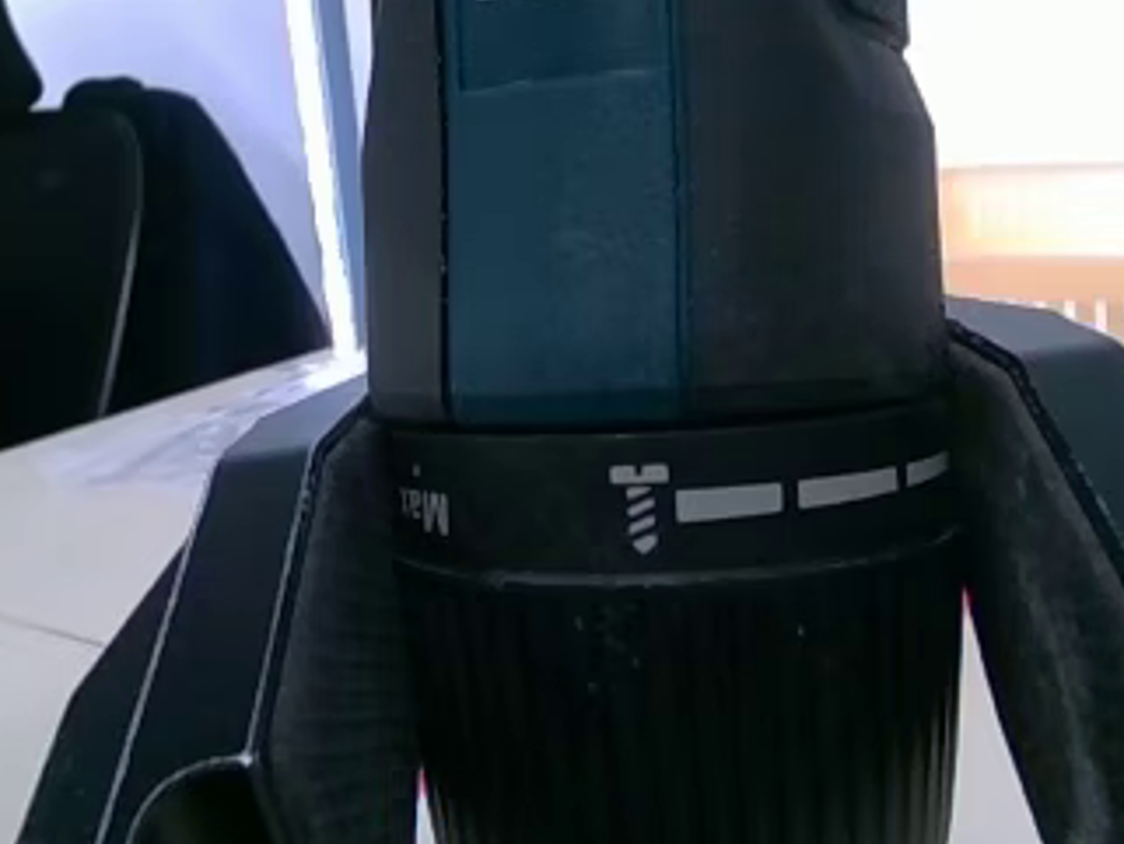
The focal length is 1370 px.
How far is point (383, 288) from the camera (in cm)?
8.7
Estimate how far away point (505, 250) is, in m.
0.080
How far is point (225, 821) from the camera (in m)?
0.061
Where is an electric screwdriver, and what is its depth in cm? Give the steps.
Position in the image: (660, 295)
Edge pixels: (370, 233), (932, 197)
Size in pixels = √((932 - 370)² + (233 - 197)²) = 563 px
Real size ≈ 3.5 cm
Depth = focal length × real size / size in pixels = 1370 × 3.5 / 563 = 8.5 cm
